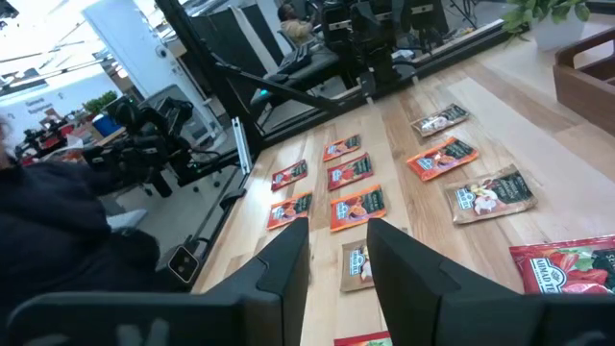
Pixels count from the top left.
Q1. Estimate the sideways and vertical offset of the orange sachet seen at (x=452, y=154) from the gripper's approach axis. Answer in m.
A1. To center the orange sachet seen at (x=452, y=154) on the tool axis, the gripper moves 0.176 metres to the right and 0.062 metres down.

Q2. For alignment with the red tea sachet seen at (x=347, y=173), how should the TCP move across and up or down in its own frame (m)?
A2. You'd move 0.051 metres to the right and 0.121 metres down.

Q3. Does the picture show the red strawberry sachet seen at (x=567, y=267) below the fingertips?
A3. Yes.

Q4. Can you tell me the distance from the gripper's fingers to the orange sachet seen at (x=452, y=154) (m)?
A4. The gap is 0.349 metres.

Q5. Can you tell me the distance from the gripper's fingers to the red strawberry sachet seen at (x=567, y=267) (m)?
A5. The gap is 0.224 metres.

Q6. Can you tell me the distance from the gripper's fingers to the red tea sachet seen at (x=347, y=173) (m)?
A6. The gap is 0.401 metres.

